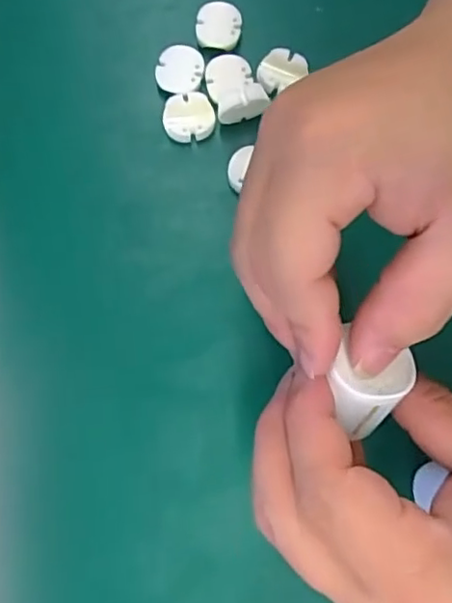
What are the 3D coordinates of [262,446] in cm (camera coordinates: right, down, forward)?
(1.2, 4.6, 21.5)

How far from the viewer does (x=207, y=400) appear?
31.4 cm

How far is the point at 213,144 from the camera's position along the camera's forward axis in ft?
1.076

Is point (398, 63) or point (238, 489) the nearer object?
point (398, 63)

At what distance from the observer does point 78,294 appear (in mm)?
311

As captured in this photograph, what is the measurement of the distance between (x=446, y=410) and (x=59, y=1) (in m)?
0.312

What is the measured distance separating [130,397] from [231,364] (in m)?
0.051

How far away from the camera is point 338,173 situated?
0.165m

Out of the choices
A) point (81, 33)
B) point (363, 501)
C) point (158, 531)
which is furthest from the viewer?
point (81, 33)

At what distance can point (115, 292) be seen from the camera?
0.314 meters

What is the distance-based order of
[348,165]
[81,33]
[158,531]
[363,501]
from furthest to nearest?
[81,33] > [158,531] > [363,501] > [348,165]

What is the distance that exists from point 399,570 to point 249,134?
0.221 m

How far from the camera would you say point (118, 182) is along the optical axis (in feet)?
1.076

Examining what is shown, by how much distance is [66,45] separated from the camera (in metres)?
0.345

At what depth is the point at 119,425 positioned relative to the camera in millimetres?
309

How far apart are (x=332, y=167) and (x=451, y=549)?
111mm

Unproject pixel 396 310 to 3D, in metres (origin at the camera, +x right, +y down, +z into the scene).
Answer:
(0.051, 0.002, 0.189)

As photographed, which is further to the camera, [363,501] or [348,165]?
[363,501]

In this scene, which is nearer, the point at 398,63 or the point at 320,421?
the point at 398,63

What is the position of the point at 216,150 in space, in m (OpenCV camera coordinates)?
(-0.005, -0.081, 0.328)

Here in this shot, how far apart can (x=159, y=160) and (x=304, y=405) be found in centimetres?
17.6

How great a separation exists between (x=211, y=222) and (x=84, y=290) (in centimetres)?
7.3

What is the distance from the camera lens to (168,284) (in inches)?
12.48
